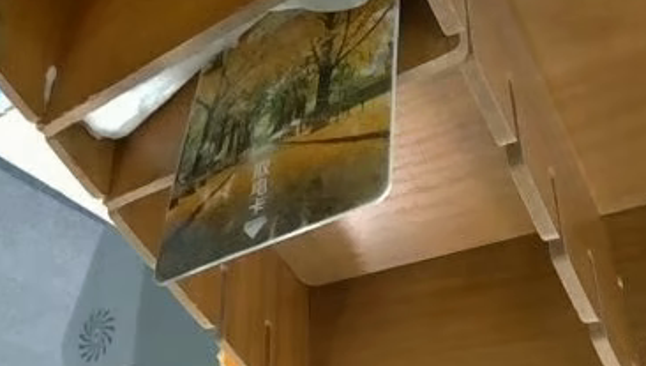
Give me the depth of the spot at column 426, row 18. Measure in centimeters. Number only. 15.5
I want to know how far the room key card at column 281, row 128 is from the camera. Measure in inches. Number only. 5.8
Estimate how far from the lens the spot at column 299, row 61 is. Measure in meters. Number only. 0.159
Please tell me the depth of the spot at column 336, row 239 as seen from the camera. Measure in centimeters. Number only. 24.8
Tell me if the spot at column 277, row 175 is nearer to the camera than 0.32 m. Yes.
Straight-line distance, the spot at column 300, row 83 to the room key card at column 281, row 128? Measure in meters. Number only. 0.011
